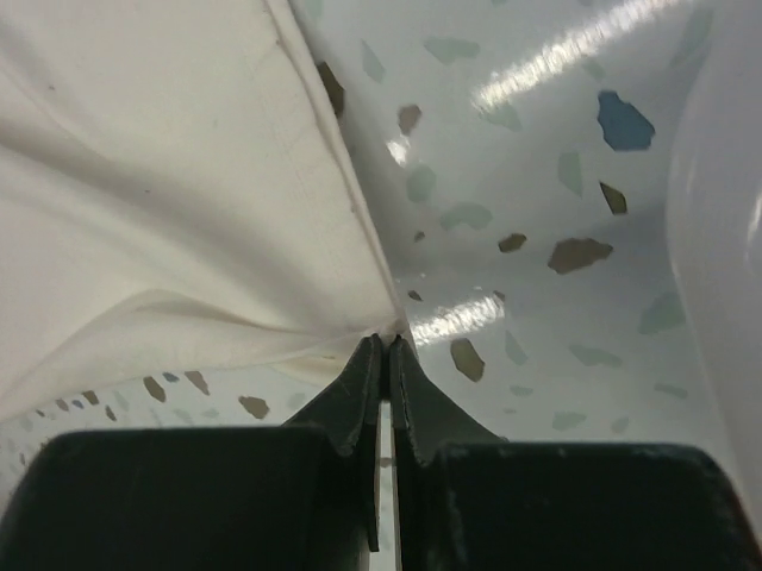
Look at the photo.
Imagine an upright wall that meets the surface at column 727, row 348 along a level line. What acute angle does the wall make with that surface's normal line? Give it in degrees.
1

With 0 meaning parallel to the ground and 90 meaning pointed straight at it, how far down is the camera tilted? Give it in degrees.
58

